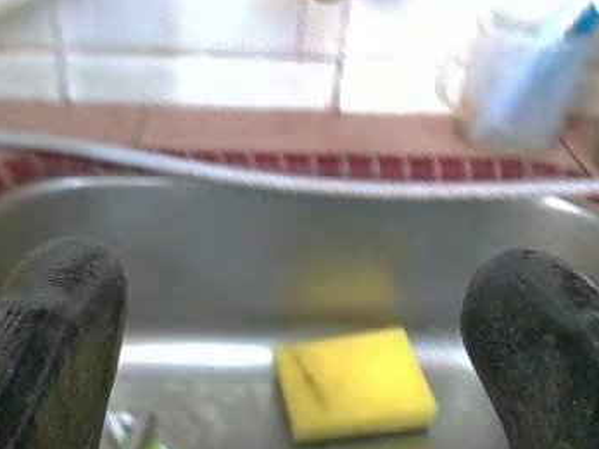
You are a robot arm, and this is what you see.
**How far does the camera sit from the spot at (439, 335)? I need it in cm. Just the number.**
48.9

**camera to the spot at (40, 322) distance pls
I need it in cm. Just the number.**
7.1

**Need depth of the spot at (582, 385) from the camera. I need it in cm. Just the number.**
7.5

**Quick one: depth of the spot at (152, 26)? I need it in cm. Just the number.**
44.6

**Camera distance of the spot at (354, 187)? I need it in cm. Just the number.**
41.4

